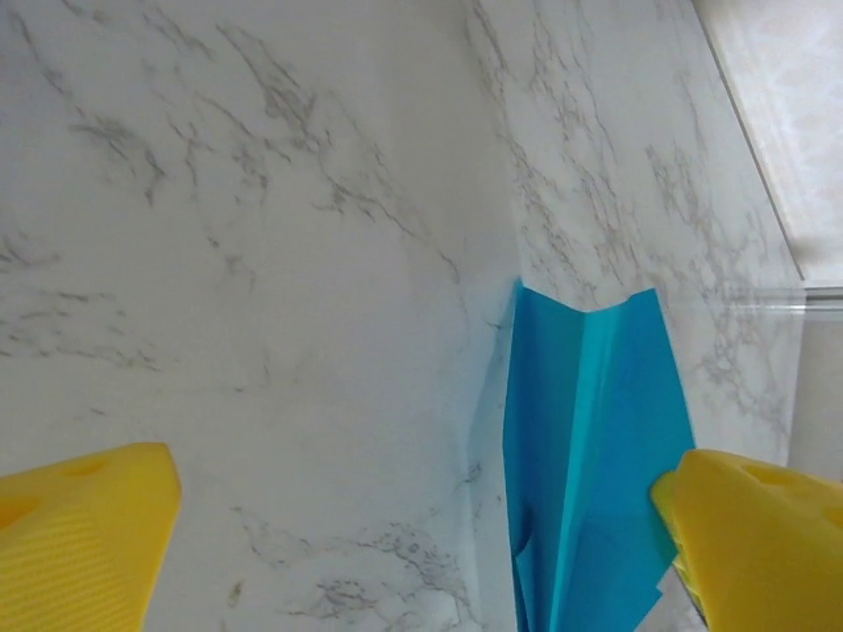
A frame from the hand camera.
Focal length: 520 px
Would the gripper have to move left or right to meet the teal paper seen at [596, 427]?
Right, that's it.
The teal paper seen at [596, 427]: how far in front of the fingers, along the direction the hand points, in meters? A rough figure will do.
Approximately 0.10 m.
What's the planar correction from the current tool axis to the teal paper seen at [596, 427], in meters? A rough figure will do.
Go 0.07 m to the right and 0.07 m down.
